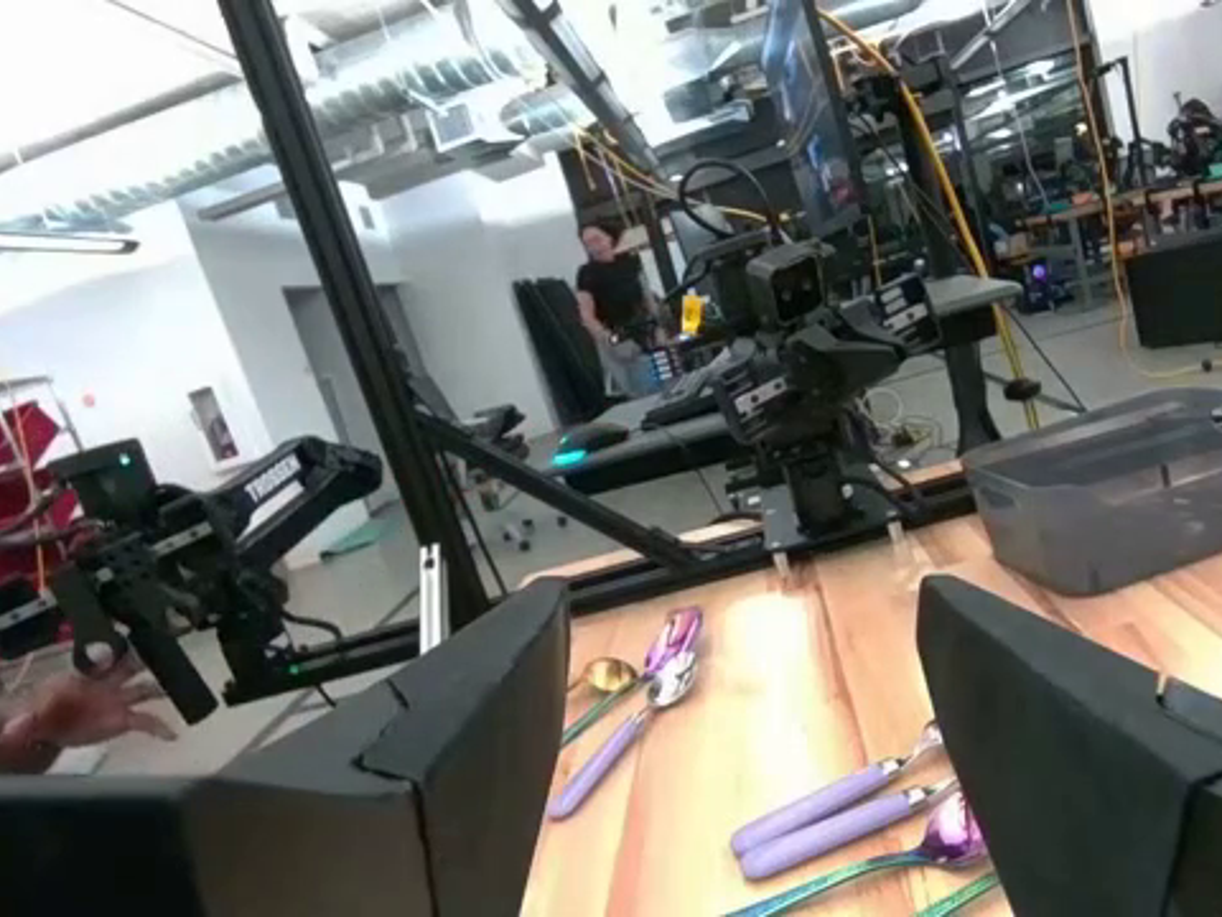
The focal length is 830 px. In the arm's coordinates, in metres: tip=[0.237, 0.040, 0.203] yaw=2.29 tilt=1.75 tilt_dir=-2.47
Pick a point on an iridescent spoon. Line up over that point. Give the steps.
Iridescent spoon: pixel (953, 841)
Spot straight below the gripper: below the image
Offset right in the image ≈ 0.052 m
Offset up in the image ≈ 0.216 m
Image right, in the arm's axes = (cos(yaw), sin(yaw)) = (cos(2.29), sin(2.29)) = (-0.659, 0.752)
Image up, in the arm's axes = (-sin(yaw), cos(yaw)) = (-0.752, -0.659)
Move = offset right × image right + offset up × image up = 0.052 × (-0.659, 0.752) + 0.216 × (-0.752, -0.659) = (-0.197, -0.103) m
New position = tip + move = (0.237, 0.040) + (-0.197, -0.103) = (0.040, -0.063) m
Length of the move = √((-0.197)² + (-0.103)²) = 0.222 m
Lined up before the move (within 0.02 m)? 0.222 ≥ 0.02, so no
